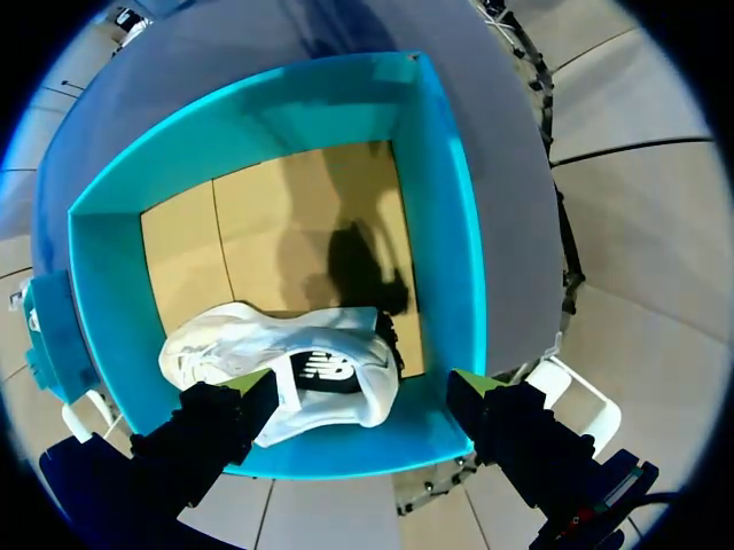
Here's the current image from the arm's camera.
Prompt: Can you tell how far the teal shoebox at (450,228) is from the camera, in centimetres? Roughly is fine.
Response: approx. 14 cm

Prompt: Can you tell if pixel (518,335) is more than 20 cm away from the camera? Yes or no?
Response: yes

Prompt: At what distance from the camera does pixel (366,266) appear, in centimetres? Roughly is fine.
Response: approx. 26 cm

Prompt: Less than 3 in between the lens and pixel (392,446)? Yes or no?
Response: no

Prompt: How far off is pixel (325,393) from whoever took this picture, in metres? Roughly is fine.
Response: approx. 0.22 m

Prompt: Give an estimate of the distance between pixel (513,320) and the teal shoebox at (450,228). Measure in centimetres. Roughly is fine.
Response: approx. 22 cm

